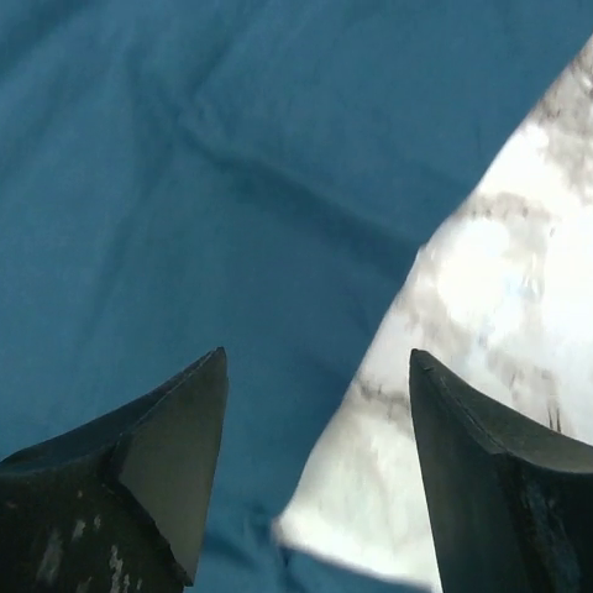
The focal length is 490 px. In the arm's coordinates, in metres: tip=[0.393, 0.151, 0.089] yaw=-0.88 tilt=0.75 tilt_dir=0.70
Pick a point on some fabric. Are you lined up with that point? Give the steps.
Fabric: at (122, 161)
Where the gripper would land, going straight down: (326, 326)
Error right in the picture: about -0.085 m
Error up in the picture: about 0.073 m
Picture right, in the arm's axes = (cos(yaw), sin(yaw)) = (cos(-0.88), sin(-0.88)) = (0.637, -0.771)
Picture up, in the arm's axes = (-sin(yaw), cos(yaw)) = (0.771, 0.637)
Move = error right * picture right + error up * picture up = -0.085 * (0.637, -0.771) + 0.073 * (0.771, 0.637) = (0.002, 0.112) m
Goal = tip + move = (0.393, 0.151) + (0.002, 0.112) = (0.395, 0.263) m
Distance to move = sqrt(0.002^2 + 0.112^2) = 0.112 m
Lined up (within 0.02 m)? 0.112 >= 0.02, so no
